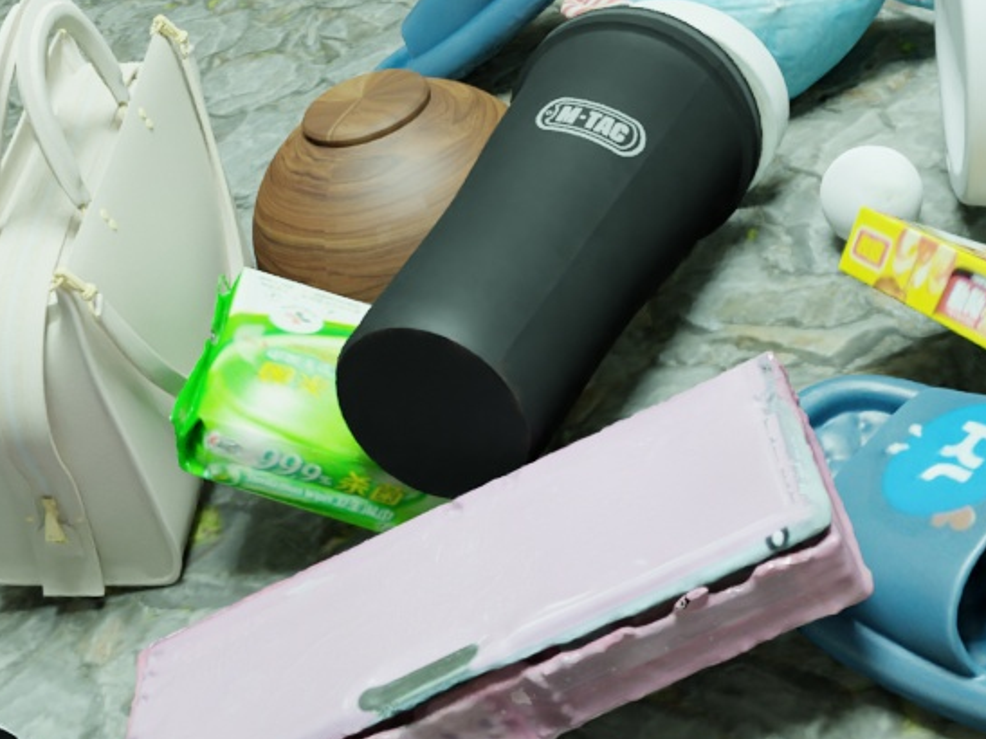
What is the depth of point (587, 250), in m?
0.560
